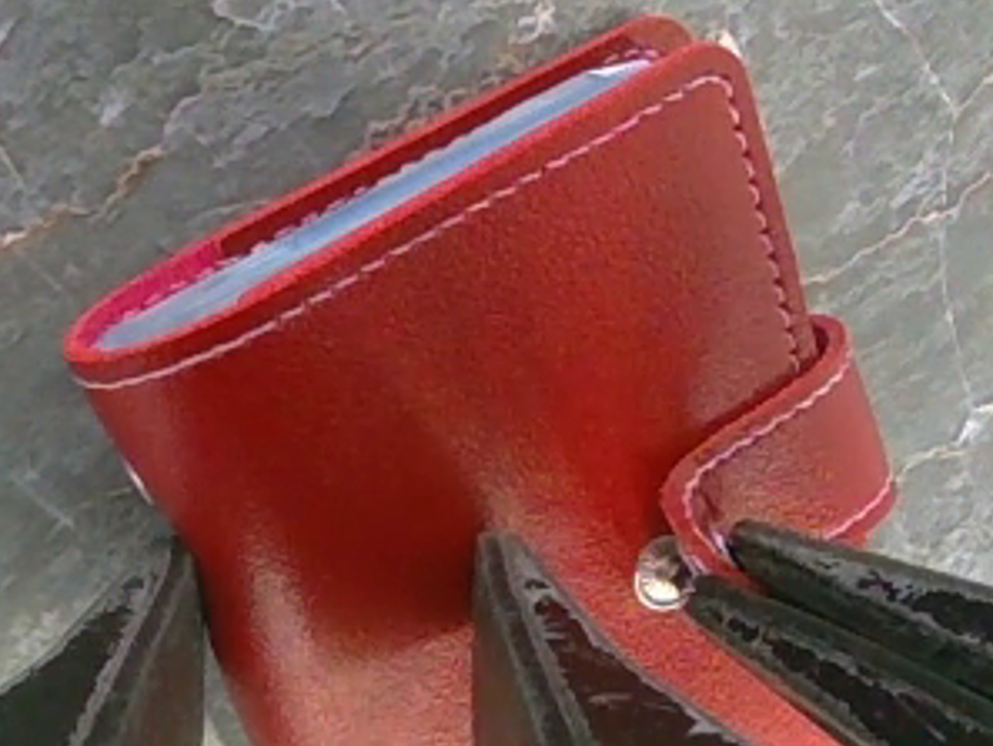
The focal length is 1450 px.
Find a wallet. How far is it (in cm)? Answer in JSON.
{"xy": [493, 339], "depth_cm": 14.0}
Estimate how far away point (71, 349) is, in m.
0.13
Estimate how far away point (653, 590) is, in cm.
15.7
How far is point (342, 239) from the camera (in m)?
0.13
